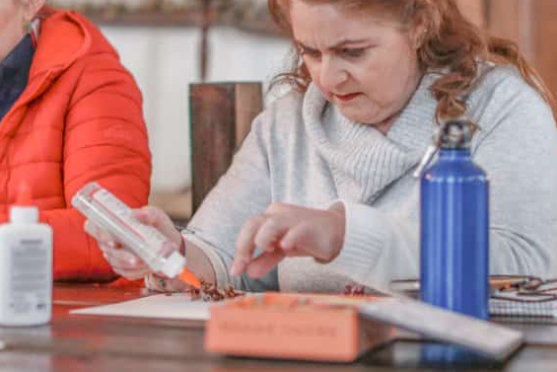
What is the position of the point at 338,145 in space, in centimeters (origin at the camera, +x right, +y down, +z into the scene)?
(9, -6, 187)

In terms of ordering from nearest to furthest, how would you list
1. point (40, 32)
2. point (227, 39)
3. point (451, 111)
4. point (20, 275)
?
point (20, 275) → point (451, 111) → point (40, 32) → point (227, 39)

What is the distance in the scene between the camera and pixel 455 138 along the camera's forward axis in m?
1.20

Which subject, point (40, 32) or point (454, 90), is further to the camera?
point (40, 32)

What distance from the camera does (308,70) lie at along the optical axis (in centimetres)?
199

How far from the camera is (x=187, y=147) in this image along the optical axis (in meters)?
4.18

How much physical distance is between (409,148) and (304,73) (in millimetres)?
314

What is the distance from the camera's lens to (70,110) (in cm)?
206

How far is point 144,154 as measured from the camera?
2087mm

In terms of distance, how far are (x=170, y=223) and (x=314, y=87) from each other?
16.1 inches

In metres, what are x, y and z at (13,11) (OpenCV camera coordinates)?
(-0.48, -0.32, 2.17)

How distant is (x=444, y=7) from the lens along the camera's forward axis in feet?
6.00

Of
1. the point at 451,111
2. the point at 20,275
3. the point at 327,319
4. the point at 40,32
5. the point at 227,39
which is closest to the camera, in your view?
the point at 327,319

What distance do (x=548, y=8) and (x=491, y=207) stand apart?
2.06m

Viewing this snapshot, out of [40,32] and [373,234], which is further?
[40,32]

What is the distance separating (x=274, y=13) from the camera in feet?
6.30

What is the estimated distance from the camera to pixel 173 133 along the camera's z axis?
417 cm

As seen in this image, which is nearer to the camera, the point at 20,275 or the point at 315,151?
the point at 20,275

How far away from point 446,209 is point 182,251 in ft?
1.95

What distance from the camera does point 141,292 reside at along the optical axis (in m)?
1.69

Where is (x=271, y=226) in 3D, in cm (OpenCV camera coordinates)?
(-1, 5, 134)

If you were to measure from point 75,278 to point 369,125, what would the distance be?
20.9 inches

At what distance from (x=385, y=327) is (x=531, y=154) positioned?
1.98 ft
